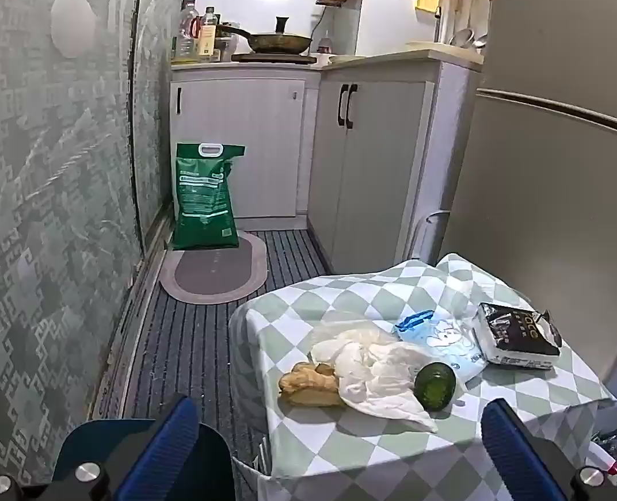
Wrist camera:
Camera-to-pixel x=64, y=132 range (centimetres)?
Around 46.8 cm.
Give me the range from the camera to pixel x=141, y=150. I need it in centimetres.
Around 108.4 cm.
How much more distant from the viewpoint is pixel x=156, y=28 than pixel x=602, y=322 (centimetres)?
Around 74.0 cm.
